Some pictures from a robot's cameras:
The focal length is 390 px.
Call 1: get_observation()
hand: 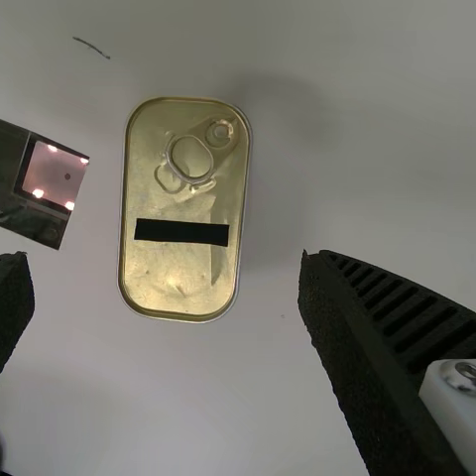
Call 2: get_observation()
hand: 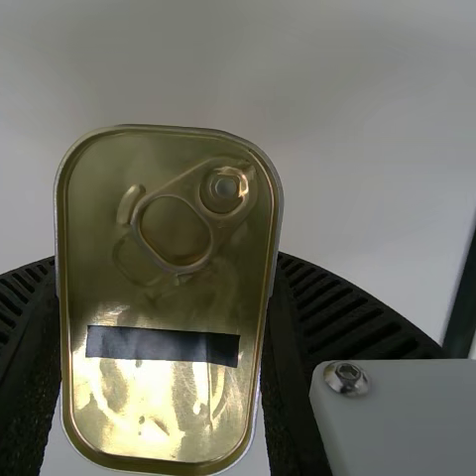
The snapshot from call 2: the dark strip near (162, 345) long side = 3.9 centimeters
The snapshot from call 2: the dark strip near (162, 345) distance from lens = 9.9 centimeters
